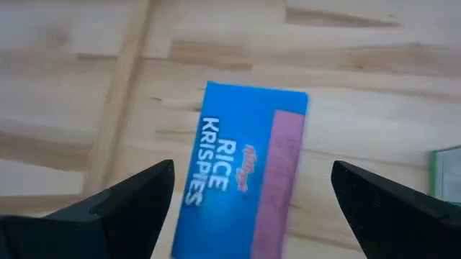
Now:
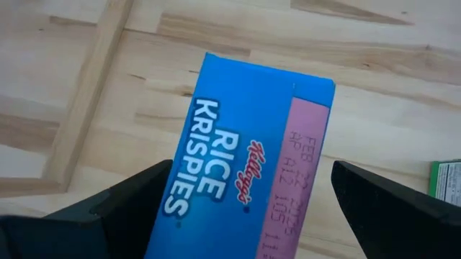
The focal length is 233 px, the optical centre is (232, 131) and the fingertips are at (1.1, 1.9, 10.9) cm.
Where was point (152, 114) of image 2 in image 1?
[170, 130]
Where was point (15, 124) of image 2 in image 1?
[55, 149]
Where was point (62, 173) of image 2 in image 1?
[98, 188]
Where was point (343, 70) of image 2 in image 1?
[339, 73]
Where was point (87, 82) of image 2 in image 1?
[113, 108]
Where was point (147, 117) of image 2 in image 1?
[166, 133]
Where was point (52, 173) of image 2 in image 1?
[89, 189]
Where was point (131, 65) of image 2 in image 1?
[149, 89]
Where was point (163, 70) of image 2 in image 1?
[177, 90]
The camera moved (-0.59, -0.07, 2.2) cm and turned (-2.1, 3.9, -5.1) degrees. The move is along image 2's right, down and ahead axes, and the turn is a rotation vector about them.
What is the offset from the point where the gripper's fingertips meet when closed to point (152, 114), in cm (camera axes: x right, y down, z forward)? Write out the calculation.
Same point in image 1: (170, 130)
Lens distortion: small
Corrected for the turn = (170, 130) rotated by (2.1, -3.9, 5.1) degrees = (153, 115)
Disparity in x = 153 - 152 = 1 px, too small to triangulate
Depth ~ 20.3 cm
Right of the camera = (x - centre x) * depth / focal length = (152 - 232) * 20.3 / 233 = -7.0 cm
Down from the camera = (y - centre y) * depth / focal length = (114 - 131) * 20.3 / 233 = -1.5 cm
Offset = (right, down, depth) - fingertips = (-7.0, -1.5, 20.3) - (1.1, 1.9, 10.9) = (-8.1, -3.4, 9.4) cm
Is that point where the fingertips would close? no
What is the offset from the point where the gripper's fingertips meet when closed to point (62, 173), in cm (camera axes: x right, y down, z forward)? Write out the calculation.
Same point in image 1: (98, 188)
Lens distortion: small
Corrected for the turn = (98, 188) rotated by (2.1, -3.9, 5.1) degrees = (73, 168)
Disparity in x = 73 - 62 = 11 px
Pixels from centre = 73 - 232 = -159 px
Depth = (focal length * move right - pixels from centre * move ahead) / disparity = (233 * (-0.59) - (-159) * 2.2) / 11 = (-137.47 - (-349.8)) / 11 = 212.33 / 11 = 19.3 cm
Right of the camera ~ -14.3 cm
Down from the camera ~ 3.6 cm
Offset = (right, down, depth) - fingertips = (-14.3, 3.6, 19.3) - (1.1, 1.9, 10.9) = (-15.4, 1.7, 8.4) cm
Is that point where the fingertips would close? no
